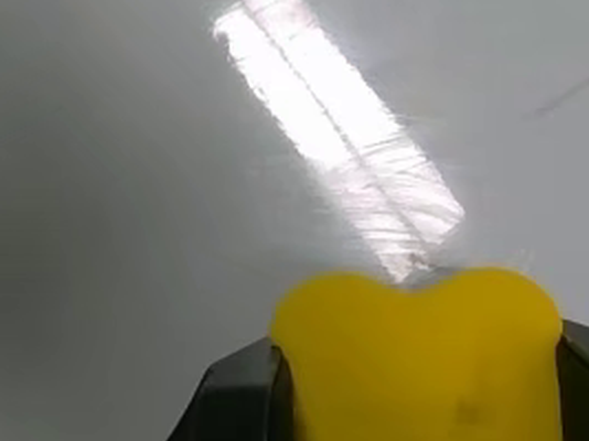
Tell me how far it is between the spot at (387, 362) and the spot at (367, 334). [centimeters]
0.4 centimeters
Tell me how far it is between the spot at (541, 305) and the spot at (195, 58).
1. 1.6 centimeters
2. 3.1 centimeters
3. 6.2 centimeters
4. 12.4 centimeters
3. 6.2 centimeters
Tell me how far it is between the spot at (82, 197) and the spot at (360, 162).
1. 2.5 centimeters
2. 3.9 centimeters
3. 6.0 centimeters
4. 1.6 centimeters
2. 3.9 centimeters
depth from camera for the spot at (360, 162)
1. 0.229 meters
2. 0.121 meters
2. 0.121 meters
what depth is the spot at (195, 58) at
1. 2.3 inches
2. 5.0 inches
2. 5.0 inches
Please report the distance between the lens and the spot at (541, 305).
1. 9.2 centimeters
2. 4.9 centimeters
1. 9.2 centimeters
